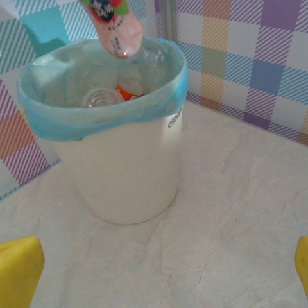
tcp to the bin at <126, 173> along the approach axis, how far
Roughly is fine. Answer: approx. 280 mm
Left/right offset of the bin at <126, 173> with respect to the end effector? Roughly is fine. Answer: left by 65 mm
